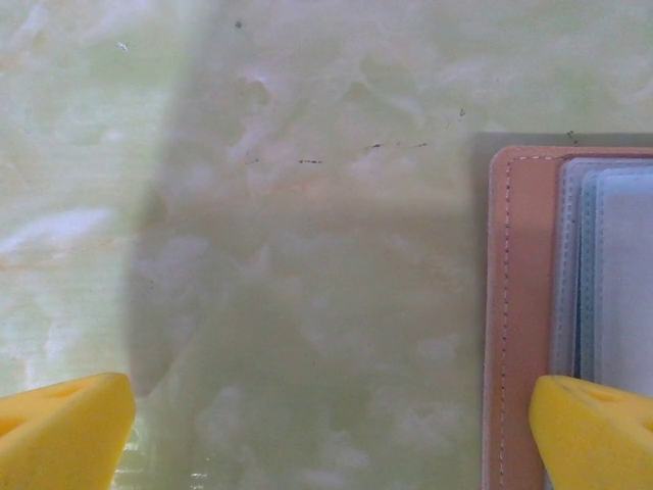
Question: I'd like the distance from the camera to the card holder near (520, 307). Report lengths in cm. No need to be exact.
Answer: 10 centimetres

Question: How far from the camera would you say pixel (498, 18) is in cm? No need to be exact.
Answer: 10 centimetres

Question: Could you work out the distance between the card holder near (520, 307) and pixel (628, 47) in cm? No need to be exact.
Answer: 7 centimetres

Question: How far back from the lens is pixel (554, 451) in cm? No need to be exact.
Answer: 8 centimetres

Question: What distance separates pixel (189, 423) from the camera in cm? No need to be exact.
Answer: 10 centimetres

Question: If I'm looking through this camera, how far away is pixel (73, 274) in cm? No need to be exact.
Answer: 10 centimetres

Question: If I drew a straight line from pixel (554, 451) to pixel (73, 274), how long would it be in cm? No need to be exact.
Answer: 12 centimetres

